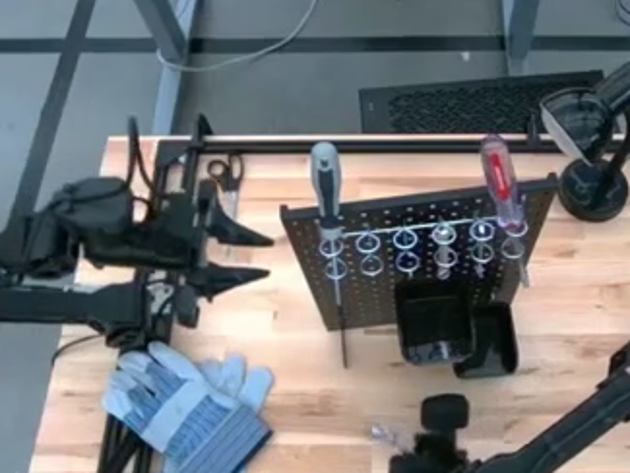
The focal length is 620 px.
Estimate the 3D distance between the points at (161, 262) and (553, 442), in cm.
48.3
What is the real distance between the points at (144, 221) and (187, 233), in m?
0.088
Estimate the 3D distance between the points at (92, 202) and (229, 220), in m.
0.161
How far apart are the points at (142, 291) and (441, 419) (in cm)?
49.0
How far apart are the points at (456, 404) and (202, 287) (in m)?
0.354
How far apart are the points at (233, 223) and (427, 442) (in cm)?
37.8
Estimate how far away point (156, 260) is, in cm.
71.6
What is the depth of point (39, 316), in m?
0.858
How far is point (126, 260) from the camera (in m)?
0.714
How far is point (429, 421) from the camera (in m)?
0.801
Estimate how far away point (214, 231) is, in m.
0.770
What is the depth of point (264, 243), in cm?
77.0
